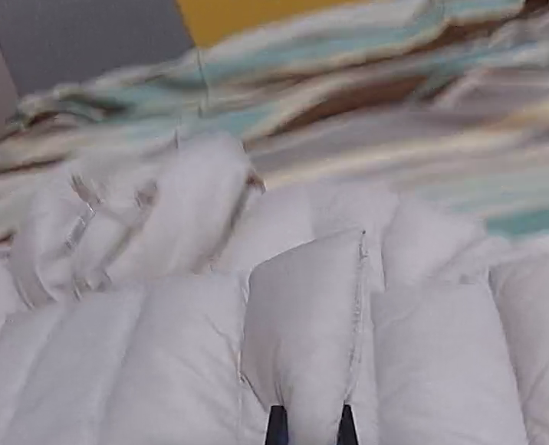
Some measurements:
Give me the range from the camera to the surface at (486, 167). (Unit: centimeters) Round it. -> 26 cm
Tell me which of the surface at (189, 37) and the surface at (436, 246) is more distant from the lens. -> the surface at (189, 37)
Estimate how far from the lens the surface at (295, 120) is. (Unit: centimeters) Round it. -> 38 cm
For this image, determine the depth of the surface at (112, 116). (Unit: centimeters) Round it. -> 73 cm
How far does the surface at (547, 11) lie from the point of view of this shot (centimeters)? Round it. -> 64 cm
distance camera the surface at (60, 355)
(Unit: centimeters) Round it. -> 18 cm
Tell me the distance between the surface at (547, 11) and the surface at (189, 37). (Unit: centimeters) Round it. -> 61 cm
